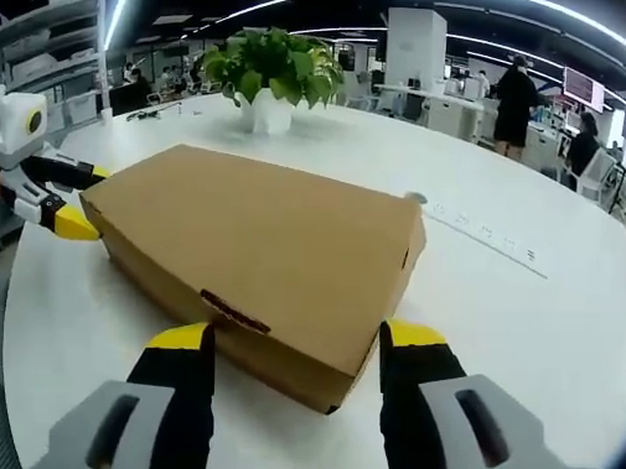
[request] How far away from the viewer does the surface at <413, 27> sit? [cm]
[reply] The surface at <413, 27> sits about 375.7 centimetres away.
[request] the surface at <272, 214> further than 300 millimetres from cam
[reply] No
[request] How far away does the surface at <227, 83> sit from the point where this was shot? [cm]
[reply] It's 54.8 centimetres away.
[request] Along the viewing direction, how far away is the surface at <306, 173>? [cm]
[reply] Depth: 21.6 centimetres.
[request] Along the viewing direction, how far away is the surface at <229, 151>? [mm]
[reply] It's roughly 539 millimetres from the lens.
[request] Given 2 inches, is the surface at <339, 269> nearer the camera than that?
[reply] No
